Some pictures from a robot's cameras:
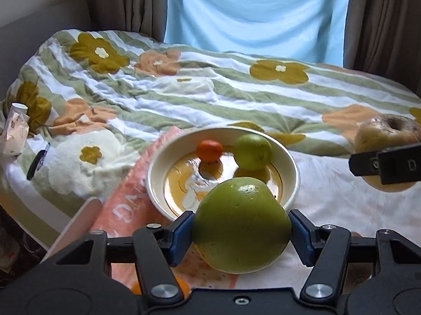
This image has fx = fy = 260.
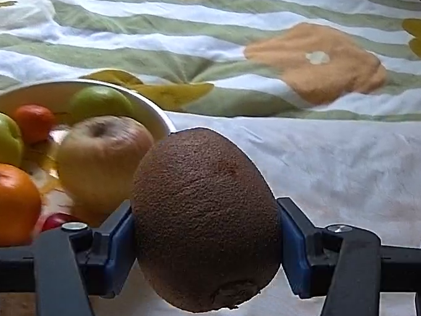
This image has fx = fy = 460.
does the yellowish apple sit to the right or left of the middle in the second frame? Left.
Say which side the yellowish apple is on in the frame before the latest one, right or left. Right.
